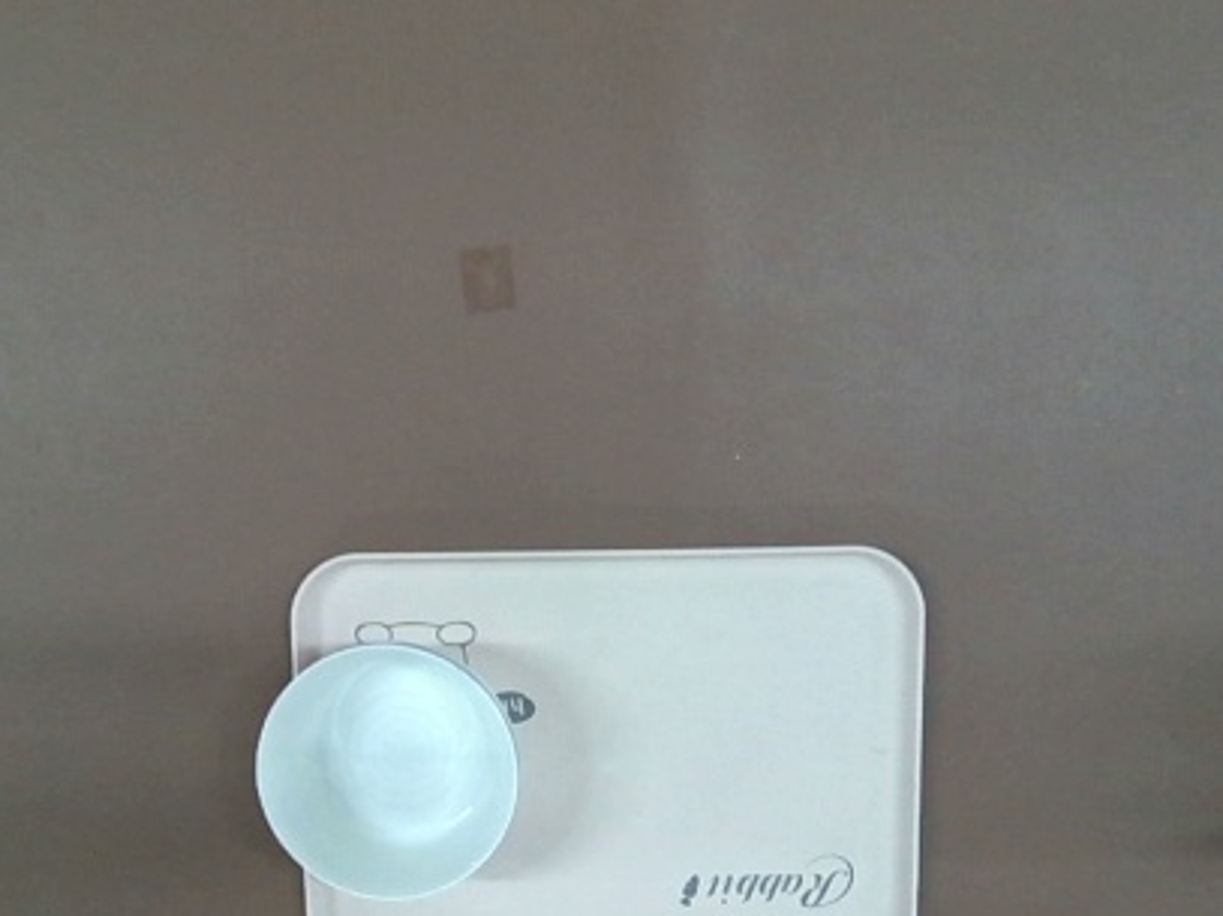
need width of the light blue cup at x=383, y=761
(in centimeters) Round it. 12 cm
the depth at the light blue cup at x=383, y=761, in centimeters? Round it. 57 cm
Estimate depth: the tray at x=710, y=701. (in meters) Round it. 0.57 m
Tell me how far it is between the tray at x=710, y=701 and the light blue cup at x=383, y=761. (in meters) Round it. 0.16 m
